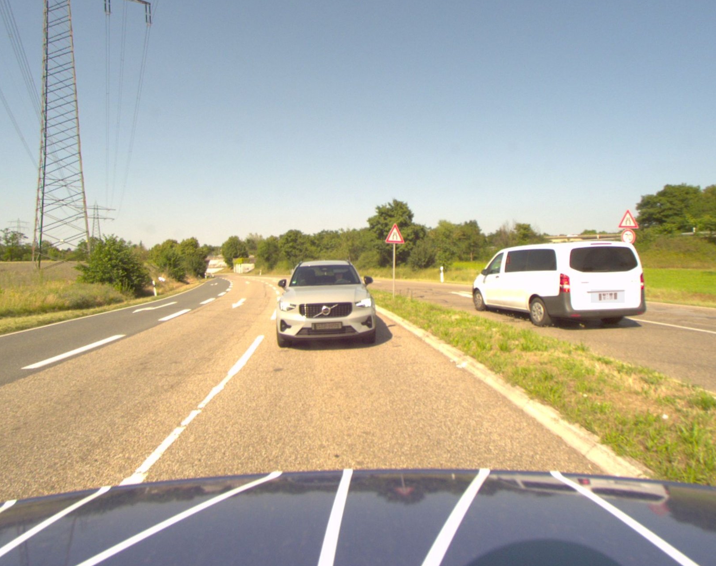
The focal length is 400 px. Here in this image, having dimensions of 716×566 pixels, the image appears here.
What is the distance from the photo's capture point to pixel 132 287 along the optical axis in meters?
26.7

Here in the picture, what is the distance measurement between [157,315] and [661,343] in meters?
15.0

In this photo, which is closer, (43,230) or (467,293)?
(467,293)

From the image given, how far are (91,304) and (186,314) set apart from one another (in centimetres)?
828

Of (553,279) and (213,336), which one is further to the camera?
(213,336)

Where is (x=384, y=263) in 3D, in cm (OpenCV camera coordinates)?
(328, -248, 5160)

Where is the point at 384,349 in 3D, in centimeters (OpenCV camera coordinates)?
(50, 127, 785)

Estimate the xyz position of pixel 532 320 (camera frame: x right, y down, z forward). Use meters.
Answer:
(3.97, 0.84, 9.39)

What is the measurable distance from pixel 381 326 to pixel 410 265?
34.3 m

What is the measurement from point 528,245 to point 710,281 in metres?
43.8

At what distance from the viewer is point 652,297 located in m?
7.26

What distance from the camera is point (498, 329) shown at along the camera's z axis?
8.61 m

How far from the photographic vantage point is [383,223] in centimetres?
4612

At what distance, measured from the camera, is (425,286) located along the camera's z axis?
26.8 meters

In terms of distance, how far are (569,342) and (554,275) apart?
1389mm

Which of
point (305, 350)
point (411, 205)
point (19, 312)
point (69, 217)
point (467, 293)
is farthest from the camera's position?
point (69, 217)

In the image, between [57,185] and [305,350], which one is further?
[57,185]

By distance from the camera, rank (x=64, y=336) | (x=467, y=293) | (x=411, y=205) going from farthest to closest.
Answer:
(x=411, y=205), (x=467, y=293), (x=64, y=336)

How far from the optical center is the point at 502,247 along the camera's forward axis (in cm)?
6757

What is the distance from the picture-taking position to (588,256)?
295 inches

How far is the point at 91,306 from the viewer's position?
63.5ft

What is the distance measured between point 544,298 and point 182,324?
10012 mm

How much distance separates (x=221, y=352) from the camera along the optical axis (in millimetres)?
7984
